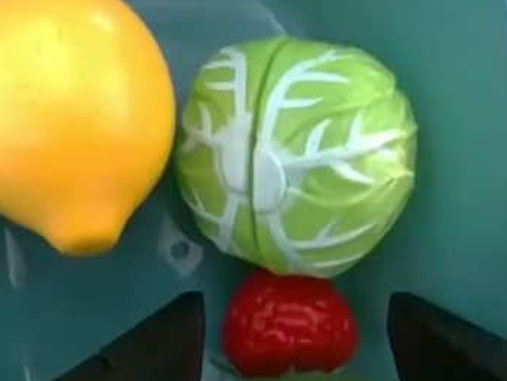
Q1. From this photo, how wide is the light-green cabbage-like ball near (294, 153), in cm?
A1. 4.8 cm

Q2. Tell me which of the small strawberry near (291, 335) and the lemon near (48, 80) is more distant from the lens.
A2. The small strawberry

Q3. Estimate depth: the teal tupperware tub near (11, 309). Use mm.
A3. 109 mm

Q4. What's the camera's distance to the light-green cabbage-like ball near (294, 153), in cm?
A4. 9.1 cm

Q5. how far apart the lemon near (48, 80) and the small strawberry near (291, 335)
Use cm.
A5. 7.0 cm

